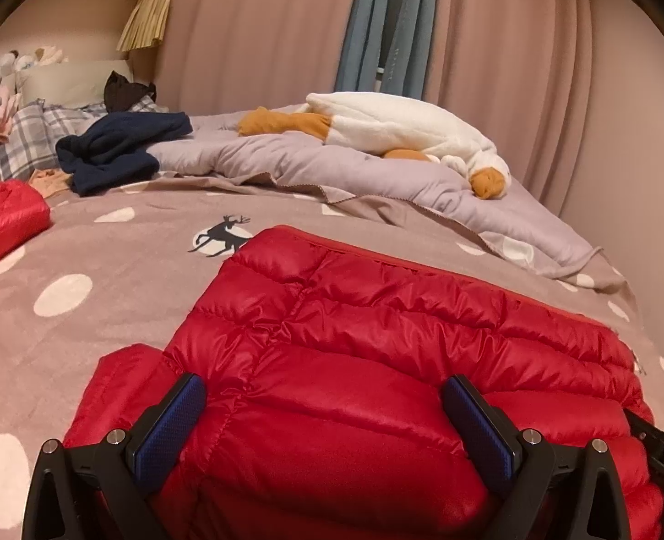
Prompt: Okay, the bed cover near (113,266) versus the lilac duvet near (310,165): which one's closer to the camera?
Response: bed cover

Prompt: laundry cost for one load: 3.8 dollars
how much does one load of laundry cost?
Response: 3.8 dollars

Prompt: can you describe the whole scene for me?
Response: a bed with a spotted, muted pinkish-brown cover fills most of the view, with curtains hanging behind it. a puffy red quilted item sits up front between the gripper's fingers, and a white and orange plush toy lies on a pale bunched-up duvet further back. there's also a dark blue piece of fabric near a plaid pillow area on the left.

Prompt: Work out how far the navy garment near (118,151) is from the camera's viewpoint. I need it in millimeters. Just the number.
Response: 451

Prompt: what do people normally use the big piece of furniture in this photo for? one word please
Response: sleeping

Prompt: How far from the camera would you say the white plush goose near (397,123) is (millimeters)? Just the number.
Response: 578

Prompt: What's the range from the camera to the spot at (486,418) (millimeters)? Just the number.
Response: 75

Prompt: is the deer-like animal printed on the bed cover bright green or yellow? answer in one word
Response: black

